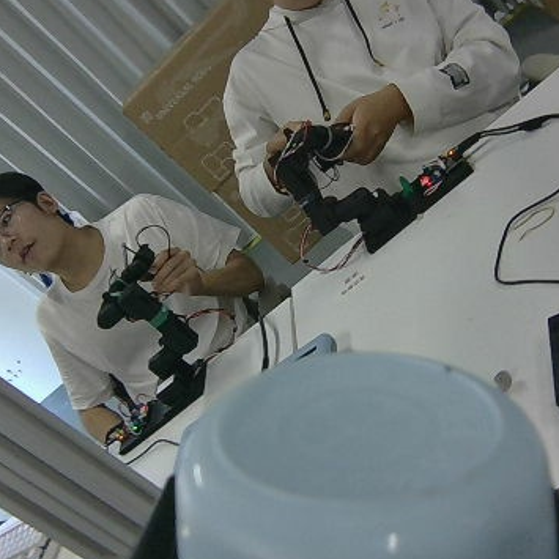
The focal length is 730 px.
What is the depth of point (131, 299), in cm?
120.9
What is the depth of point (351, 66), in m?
1.397
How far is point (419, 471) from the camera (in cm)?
11.0
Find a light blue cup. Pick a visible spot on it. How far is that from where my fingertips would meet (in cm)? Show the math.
Where the fingertips would meet: pixel (356, 506), depth ≈ 16.0 cm
Light blue cup: pixel (356, 485), depth ≈ 10.7 cm
Ahead = object depth − fingertip depth = 10.7 − 16.0 = -5.3 cm
Right of the fingertips ≈ -0.4 cm
Down from the fingertips ≈ -2.2 cm
Total distance = √(ahead² + right² + down²) = √((-5.3)² + (-0.4)² + (-2.2)²) = 5.8 cm
